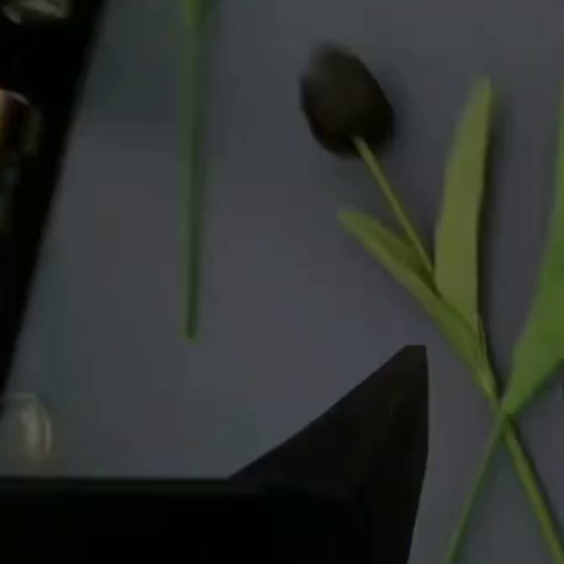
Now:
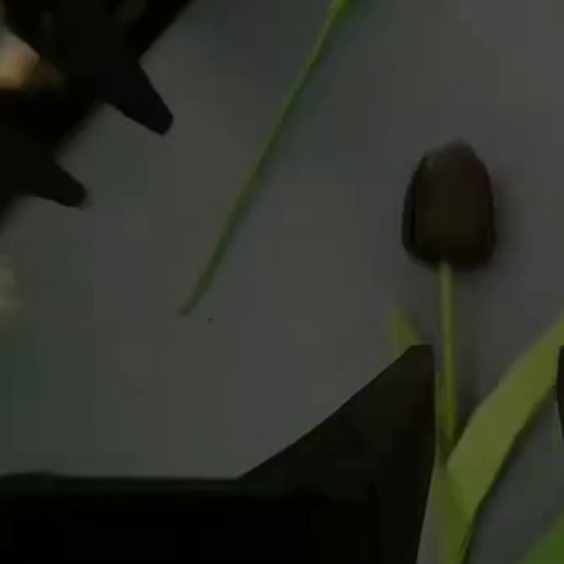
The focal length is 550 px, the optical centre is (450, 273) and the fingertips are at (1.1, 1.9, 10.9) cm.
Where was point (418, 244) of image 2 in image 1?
[329, 134]
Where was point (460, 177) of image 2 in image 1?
[334, 66]
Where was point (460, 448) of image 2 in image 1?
[439, 270]
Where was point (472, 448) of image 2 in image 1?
[448, 268]
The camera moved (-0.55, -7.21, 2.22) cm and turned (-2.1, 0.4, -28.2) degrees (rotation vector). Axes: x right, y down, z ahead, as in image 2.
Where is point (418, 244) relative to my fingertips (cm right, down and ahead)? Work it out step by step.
Same point in image 1: (329, 134)
Lens distortion: small
Corrected for the turn = (329, 134) rotated by (2.1, -0.4, 28.2) degrees = (410, 71)
Shift in y = 71 - 244 = -173 px
Pixels from centre = 71 - 273 = -202 px
Depth = (focal length * move down - pixels from centre * move ahead) / shift = (550 * (-7.21) - (-202) * 2.22) / (-173) = (-3965.5 - (-448.44)) / (-173) = -3517.06 / (-173) = 20.3 cm
Right of the camera = (x - centre x) * depth / focal length = (418 - 450) * 20.3 / 550 = -1.2 cm
Down from the camera = (y - centre y) * depth / focal length = (244 - 273) * 20.3 / 550 = -1.1 cm
Offset = (right, down, depth) - fingertips = (-1.2, -1.1, 20.3) - (1.1, 1.9, 10.9) = (-2.3, -3.0, 9.4) cm
Is that point where the fingertips would close? no
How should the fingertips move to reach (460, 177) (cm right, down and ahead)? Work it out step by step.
Same point in image 1: (334, 66)
Lens distortion: small
Corrected for the turn = (334, 66) rotated by (2.1, -0.4, 28.2) degrees = (447, 11)
Shift in y = 11 - 177 = -166 px
Pixels from centre = 11 - 273 = -262 px
Depth = (focal length * move down - pixels from centre * move ahead) / shift = (550 * (-7.21) - (-262) * 2.22) / (-166) = (-3965.5 - (-581.64)) / (-166) = -3383.86 / (-166) = 20.4 cm
Right of the camera = (x - centre x) * depth / focal length = (460 - 450) * 20.4 / 550 = 0.4 cm
Down from the camera = (y - centre y) * depth / focal length = (177 - 273) * 20.4 / 550 = -3.6 cm
Offset = (right, down, depth) - fingertips = (0.4, -3.6, 20.4) - (1.1, 1.9, 10.9) = (-0.7, -5.5, 9.5) cm
Is that point where the fingertips would close? no
